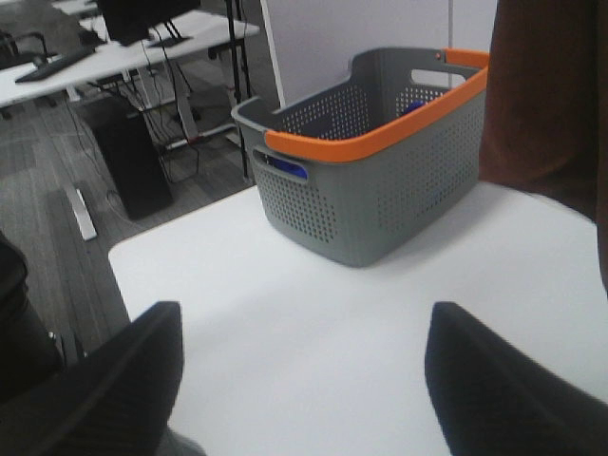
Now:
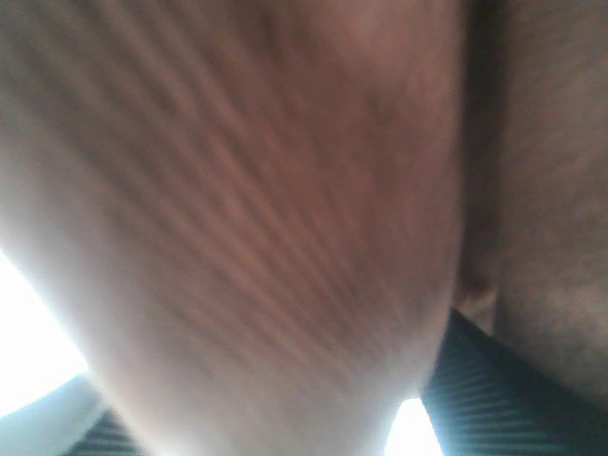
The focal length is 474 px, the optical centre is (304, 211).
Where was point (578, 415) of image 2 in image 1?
on the gripper
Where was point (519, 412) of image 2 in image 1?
on the gripper
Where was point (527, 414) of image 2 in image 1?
on the gripper
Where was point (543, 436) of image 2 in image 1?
on the gripper
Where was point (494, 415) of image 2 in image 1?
on the gripper
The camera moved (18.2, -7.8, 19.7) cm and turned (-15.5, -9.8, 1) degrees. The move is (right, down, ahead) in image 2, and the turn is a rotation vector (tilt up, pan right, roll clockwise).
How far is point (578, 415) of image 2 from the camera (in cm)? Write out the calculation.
Same point in image 1: it moves with the camera, so can't triangulate
Estimated depth ≈ 7.1 cm
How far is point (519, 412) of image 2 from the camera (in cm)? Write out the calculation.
Same point in image 1: it moves with the camera, so can't triangulate
Estimated depth ≈ 7.2 cm
